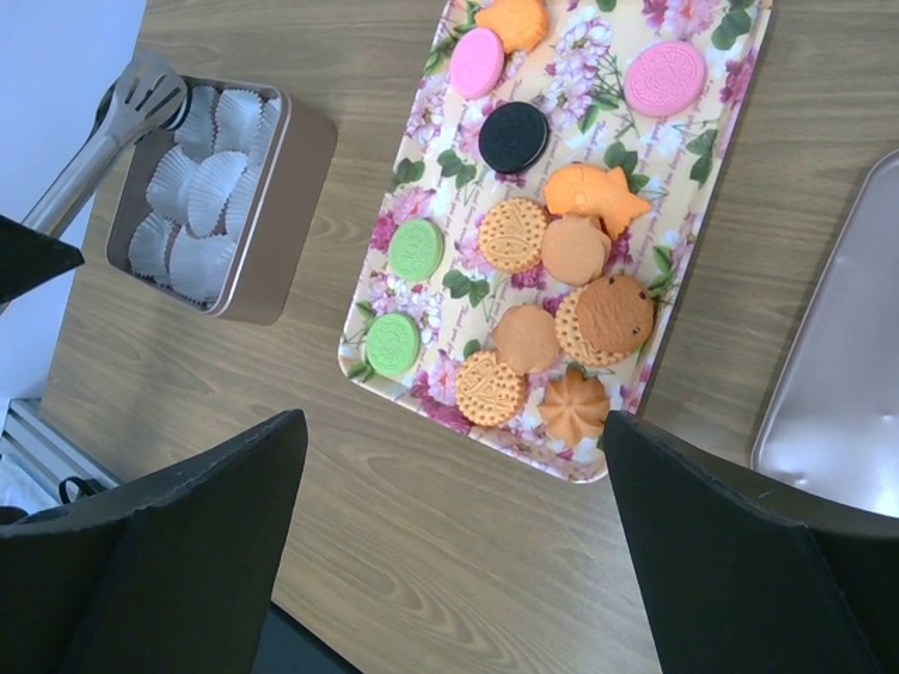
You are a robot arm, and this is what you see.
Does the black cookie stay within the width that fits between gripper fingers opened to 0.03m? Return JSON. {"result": false}
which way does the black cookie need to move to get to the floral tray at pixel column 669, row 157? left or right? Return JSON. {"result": "right"}
